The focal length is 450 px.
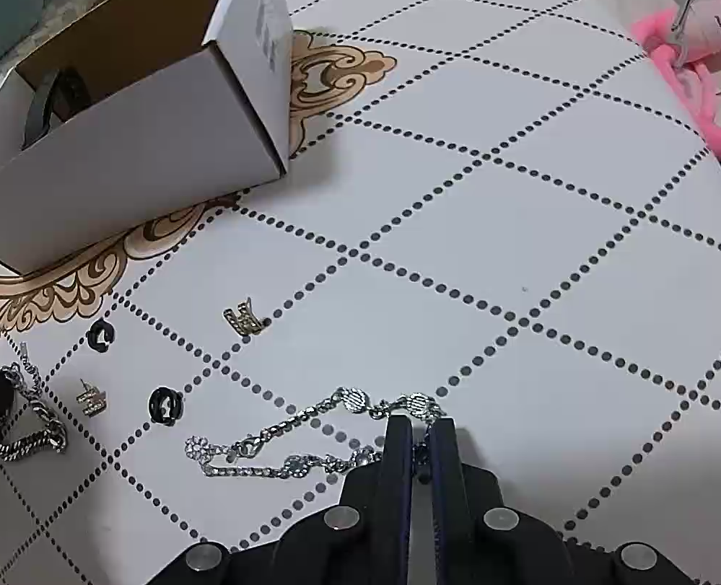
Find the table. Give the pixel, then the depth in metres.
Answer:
(531, 188), 0.152 metres

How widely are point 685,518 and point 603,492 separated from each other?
0.101 ft

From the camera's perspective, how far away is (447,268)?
14.7 centimetres

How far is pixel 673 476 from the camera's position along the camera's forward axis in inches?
4.02

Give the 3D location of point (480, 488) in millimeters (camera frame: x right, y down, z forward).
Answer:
(26, 44, 90)

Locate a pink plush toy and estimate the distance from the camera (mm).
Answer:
(719, 37), 405 mm

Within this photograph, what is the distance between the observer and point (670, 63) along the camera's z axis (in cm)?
45.3

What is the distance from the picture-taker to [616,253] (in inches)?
5.30

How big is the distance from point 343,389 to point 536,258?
77 millimetres

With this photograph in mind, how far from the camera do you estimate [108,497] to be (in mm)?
143

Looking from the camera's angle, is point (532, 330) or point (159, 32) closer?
point (532, 330)

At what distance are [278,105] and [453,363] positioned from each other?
12.8 centimetres

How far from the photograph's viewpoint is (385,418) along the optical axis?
0.436ft

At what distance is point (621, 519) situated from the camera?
10.2 cm

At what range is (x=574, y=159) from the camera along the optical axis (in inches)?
6.02

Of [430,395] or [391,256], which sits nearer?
[430,395]

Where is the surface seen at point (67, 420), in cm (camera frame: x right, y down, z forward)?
(-13.3, 5.3, 16.2)

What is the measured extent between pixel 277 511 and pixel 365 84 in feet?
0.592

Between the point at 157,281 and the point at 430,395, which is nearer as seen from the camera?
the point at 430,395
